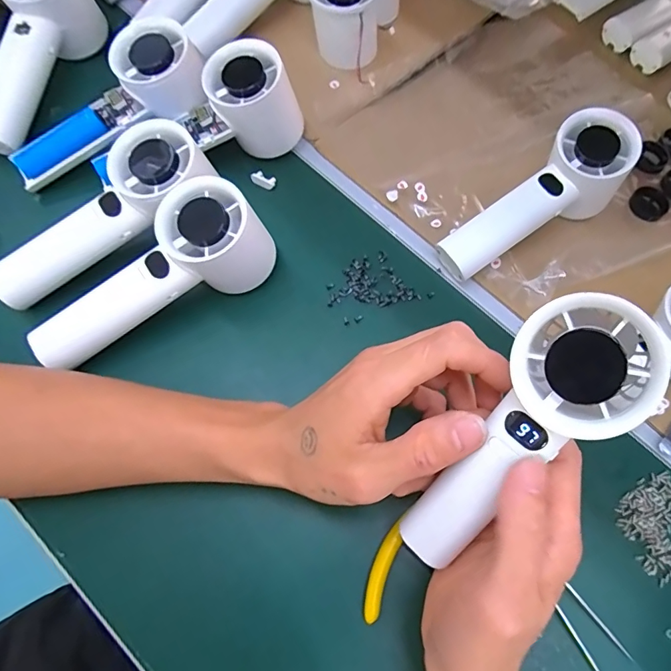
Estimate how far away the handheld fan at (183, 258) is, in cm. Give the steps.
Opposite edges: (27, 339), (269, 232)
Actual span ≈ 17.0 cm
Span in pixels = √((269 - 27)² + (339 - 232)²) = 265 px
Focal length ≈ 460 px
Depth = focal length × actual span / span in pixels = 460 × 17.0 / 265 = 29.5 cm
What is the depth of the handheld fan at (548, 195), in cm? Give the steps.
Opposite edges: (457, 280), (626, 116)
Actual span ≈ 17.5 cm
Span in pixels = √((626 - 457)² + (280 - 116)²) = 235 px
Depth = focal length × actual span / span in pixels = 460 × 17.5 / 235 = 34.3 cm
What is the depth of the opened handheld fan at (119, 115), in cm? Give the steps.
Opposite edges: (15, 168), (199, 76)
Actual span ≈ 15.2 cm
Span in pixels = √((199 - 15)² + (168 - 76)²) = 206 px
Depth = focal length × actual span / span in pixels = 460 × 15.2 / 206 = 33.9 cm
